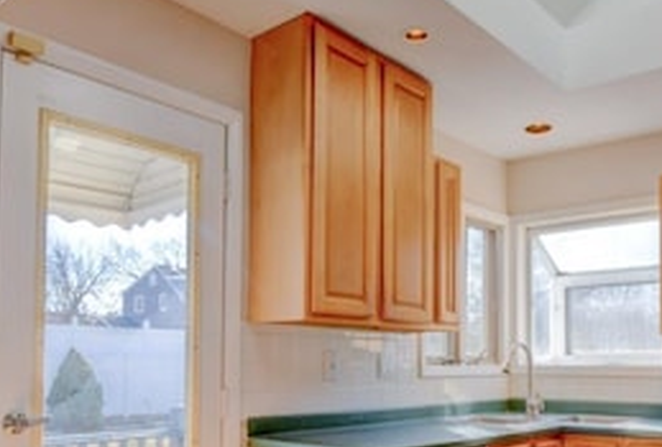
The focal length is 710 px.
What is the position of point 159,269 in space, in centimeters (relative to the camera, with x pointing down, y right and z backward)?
(16, -55, -232)

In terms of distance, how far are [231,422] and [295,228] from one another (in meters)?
0.72

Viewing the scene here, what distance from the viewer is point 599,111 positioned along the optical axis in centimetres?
337

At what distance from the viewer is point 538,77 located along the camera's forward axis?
3031 millimetres

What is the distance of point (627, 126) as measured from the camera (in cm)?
356

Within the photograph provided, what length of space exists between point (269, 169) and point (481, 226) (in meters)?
1.80

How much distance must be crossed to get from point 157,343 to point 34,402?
0.44 m

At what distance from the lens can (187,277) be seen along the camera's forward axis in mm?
2408

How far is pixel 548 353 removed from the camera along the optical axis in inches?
154

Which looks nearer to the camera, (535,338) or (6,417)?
(6,417)

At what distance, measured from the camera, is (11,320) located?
1.92 metres

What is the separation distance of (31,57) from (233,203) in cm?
78

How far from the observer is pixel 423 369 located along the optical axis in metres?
3.41

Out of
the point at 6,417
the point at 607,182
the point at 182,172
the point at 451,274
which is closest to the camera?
the point at 6,417

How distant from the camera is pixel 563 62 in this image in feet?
10.3

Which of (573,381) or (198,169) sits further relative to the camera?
(573,381)

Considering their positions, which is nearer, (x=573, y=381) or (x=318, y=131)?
(x=318, y=131)

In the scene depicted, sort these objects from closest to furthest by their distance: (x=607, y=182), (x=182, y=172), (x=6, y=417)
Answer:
(x=6, y=417)
(x=182, y=172)
(x=607, y=182)

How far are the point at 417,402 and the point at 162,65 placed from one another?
1896 mm

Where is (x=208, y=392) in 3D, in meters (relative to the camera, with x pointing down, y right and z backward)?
(0.58, -0.42, -2.37)

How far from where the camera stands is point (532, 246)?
4.07 metres

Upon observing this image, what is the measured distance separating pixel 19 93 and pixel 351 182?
1.13 metres

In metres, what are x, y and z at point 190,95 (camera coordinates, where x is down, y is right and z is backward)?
(-0.41, -0.47, -2.52)
